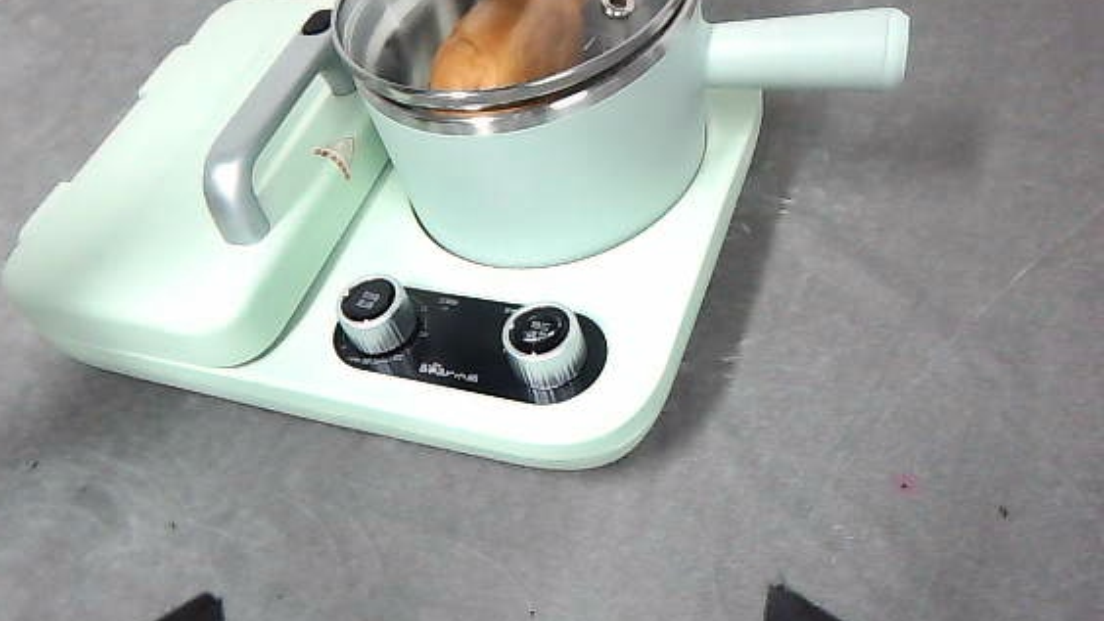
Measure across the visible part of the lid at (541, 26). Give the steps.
True size ~ 14.6 cm
Edge pixels: (335, 26), (666, 26)
Size in pixels = 666 - 335 = 331 px
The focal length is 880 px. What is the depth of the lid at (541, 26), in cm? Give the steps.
Depth = focal length * true size / size in pixels = 880 * 14.6 / 331 = 38.8 cm
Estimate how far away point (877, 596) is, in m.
0.344
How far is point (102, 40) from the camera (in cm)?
76.5
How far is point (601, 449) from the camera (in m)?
0.360
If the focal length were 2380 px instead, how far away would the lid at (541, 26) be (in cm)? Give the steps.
Depth = focal length * true size / size in pixels = 2380 * 14.6 / 331 = 105.0 cm
